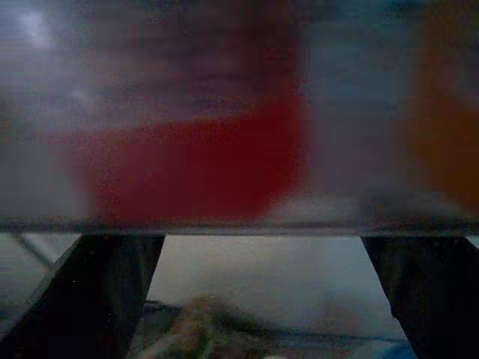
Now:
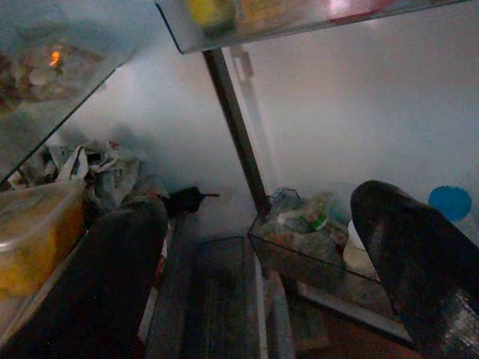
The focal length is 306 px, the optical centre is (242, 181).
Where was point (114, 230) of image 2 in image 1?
on the gripper
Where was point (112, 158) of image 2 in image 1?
out of view
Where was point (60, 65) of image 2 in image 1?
out of view
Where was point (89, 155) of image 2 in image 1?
out of view
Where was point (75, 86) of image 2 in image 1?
out of view
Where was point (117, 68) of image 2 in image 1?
out of view
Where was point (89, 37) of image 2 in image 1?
out of view
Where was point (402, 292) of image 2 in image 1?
on the gripper
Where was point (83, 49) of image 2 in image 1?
out of view
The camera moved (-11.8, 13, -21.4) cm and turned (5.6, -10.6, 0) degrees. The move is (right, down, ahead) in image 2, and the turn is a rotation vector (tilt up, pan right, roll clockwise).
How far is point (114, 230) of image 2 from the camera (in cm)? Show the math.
Match in image 1: it moves with the camera, so can't triangulate
Depth by eye: about 7.2 cm
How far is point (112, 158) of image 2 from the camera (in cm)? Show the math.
Match in image 1: out of view, so can't triangulate
Depth by eye: about 47.8 cm
